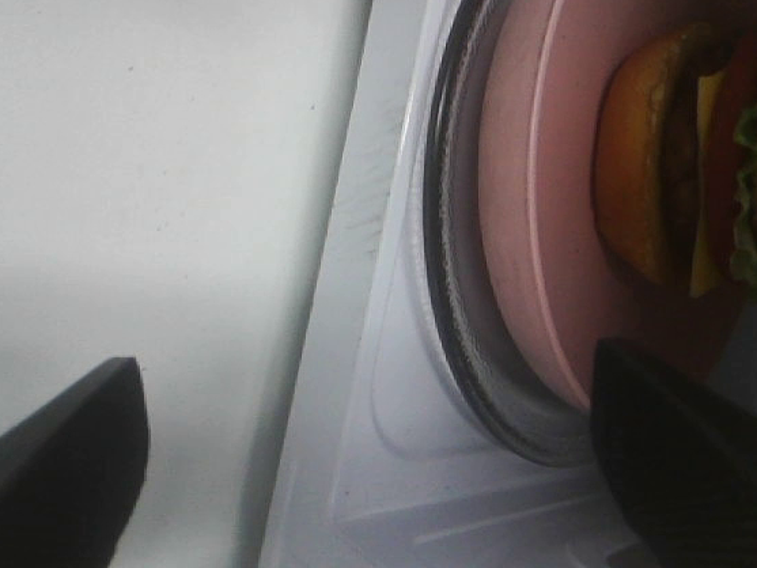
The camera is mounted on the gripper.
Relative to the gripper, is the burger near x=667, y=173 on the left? No
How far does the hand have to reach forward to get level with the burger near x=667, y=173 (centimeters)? 13.0 centimeters
